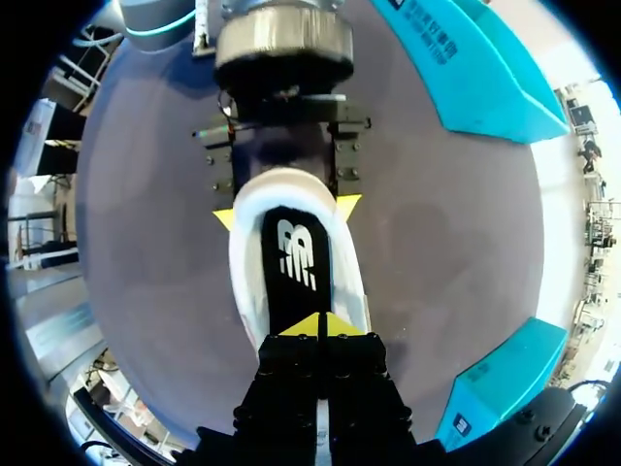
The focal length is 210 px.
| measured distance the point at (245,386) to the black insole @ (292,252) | 0.211 meters |
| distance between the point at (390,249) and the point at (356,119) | 0.141 meters |
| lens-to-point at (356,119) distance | 0.128 meters |
